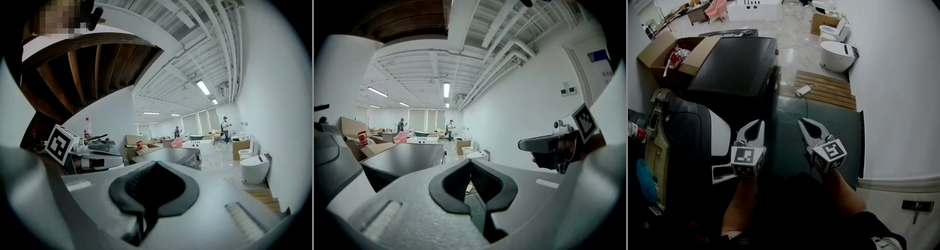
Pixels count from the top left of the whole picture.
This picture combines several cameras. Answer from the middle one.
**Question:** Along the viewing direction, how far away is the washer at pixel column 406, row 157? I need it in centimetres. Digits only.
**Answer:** 41

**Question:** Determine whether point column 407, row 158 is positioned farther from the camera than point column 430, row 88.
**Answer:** no

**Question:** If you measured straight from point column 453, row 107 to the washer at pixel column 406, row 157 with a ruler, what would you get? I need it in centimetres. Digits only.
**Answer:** 486

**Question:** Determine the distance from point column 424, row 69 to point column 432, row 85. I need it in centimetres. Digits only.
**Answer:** 105

